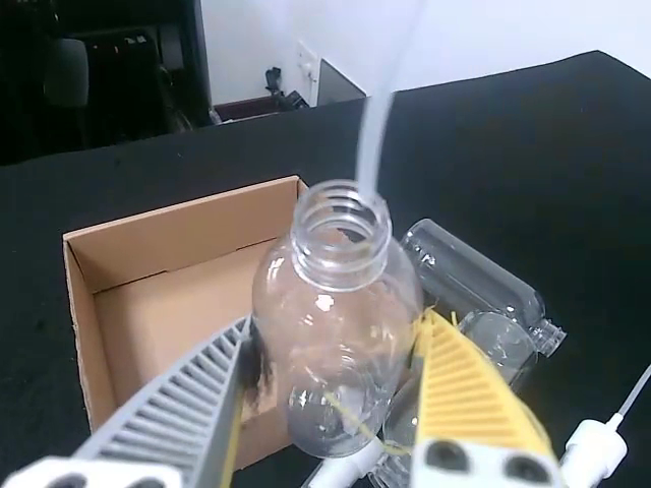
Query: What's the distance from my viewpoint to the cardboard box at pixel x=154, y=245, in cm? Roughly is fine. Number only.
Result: 31
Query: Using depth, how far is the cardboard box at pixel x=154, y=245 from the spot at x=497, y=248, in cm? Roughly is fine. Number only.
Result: 26
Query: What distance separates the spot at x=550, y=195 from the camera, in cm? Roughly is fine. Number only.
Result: 43
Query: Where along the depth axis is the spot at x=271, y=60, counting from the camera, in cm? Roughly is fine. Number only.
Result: 179
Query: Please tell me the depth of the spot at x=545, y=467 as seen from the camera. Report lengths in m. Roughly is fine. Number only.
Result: 0.07
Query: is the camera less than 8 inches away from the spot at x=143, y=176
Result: No
